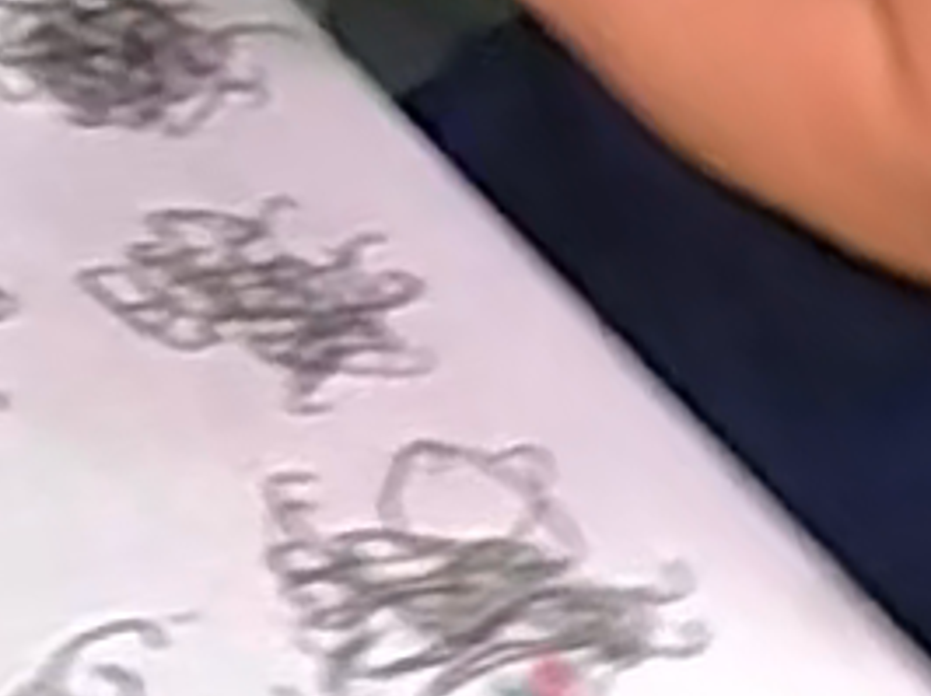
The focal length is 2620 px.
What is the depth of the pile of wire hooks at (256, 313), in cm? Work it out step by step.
Edge pixels: (143, 219), (432, 364)
Real span ≈ 9.2 cm
Span in the image = √((432 - 143)² + (364 - 219)²) = 323 px
Distance from the camera = focal length · real span / span in the image = 2620 · 9.2 / 323 = 74.6 cm
